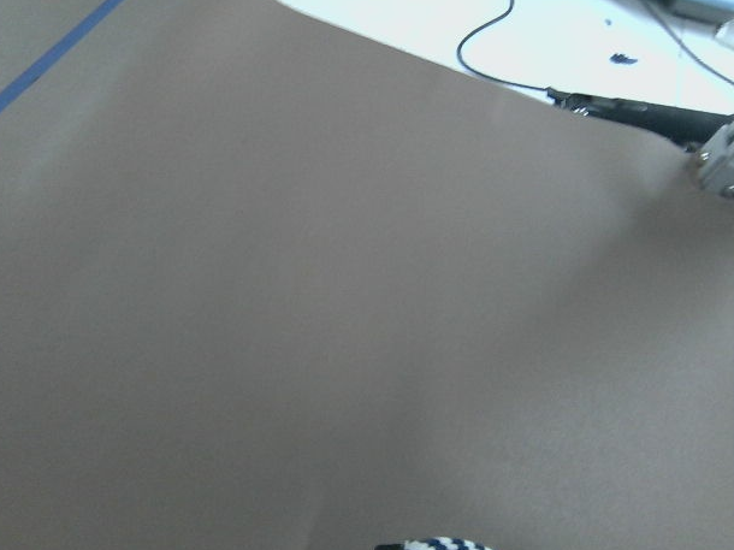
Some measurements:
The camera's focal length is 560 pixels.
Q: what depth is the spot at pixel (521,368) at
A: ~25.1 cm
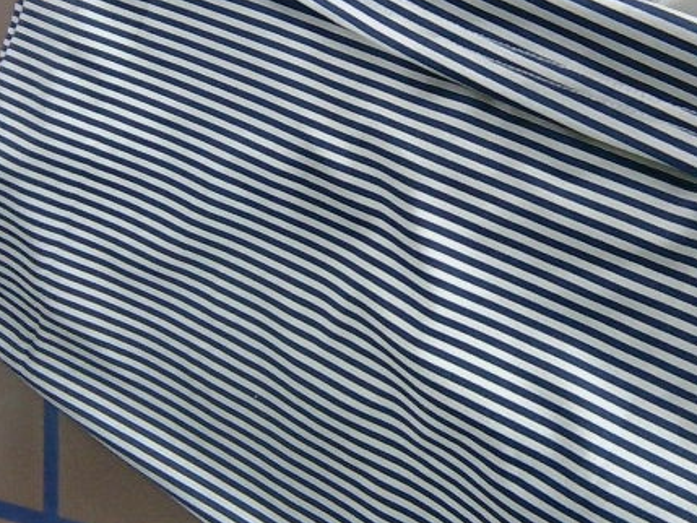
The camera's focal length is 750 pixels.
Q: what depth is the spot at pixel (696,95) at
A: ~24.0 cm
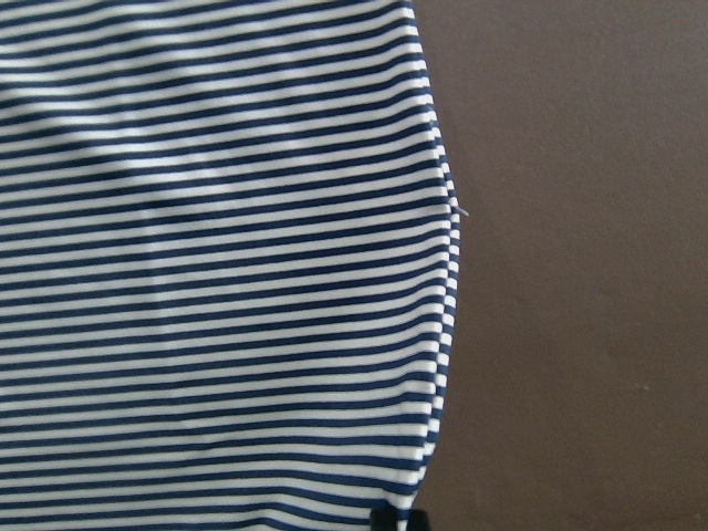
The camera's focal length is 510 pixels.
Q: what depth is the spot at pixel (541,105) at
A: ~18.7 cm
